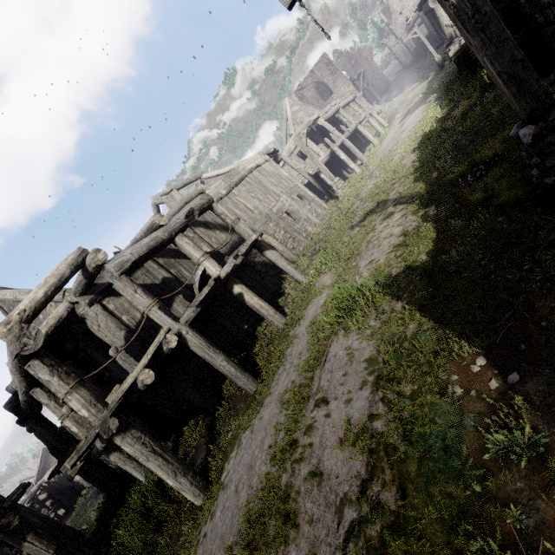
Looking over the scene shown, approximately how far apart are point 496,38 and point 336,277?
556 centimetres

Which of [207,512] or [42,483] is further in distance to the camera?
[42,483]

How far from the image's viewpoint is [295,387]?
5539 mm

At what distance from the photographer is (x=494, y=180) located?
5.43 metres

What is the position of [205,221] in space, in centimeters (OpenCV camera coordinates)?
(-320, -251, 1243)

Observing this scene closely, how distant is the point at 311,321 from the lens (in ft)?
22.9

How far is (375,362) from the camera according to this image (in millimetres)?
4207

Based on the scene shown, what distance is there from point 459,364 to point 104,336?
9331 mm

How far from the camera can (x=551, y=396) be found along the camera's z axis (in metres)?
2.52

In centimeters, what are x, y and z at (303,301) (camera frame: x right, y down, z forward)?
(79, 74, 855)

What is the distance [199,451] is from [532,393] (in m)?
7.34

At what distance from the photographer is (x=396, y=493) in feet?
9.09

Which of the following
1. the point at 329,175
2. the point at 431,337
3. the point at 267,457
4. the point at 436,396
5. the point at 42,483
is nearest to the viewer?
the point at 436,396

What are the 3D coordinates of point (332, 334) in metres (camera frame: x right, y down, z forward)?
(1.13, 1.17, 5.70)

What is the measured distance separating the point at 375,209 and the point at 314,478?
341 inches

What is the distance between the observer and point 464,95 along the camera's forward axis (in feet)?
42.4

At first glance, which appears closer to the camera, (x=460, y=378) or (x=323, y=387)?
(x=460, y=378)

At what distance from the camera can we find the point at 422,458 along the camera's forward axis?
285 centimetres

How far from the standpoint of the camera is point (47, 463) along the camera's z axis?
43594 millimetres

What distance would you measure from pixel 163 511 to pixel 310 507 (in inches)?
178

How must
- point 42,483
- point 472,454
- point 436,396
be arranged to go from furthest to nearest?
1. point 42,483
2. point 436,396
3. point 472,454

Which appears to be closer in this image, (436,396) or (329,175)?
(436,396)

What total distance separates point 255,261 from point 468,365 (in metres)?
10.2
